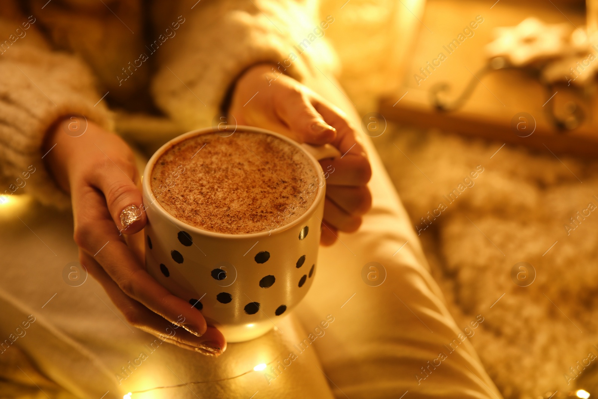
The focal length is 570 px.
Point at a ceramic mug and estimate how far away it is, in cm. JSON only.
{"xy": [236, 260], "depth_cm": 31.3}
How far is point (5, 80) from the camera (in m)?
0.430
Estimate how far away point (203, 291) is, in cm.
33.2
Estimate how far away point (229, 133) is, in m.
0.379
